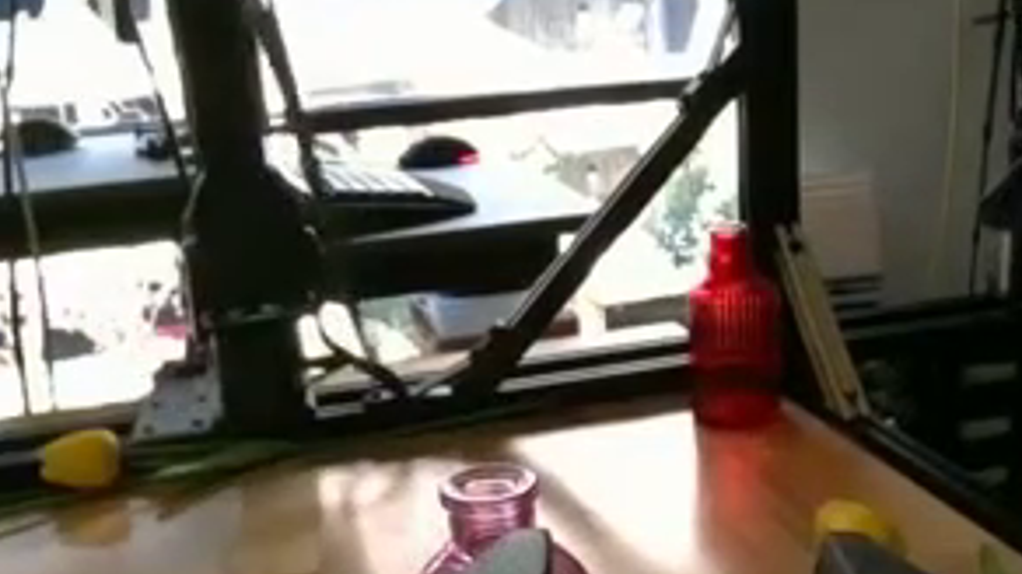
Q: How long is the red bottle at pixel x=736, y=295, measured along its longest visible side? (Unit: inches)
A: 5.3 in
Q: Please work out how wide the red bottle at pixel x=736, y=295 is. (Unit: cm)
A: 5.9 cm
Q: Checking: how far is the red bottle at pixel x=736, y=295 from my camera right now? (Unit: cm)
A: 75.6 cm
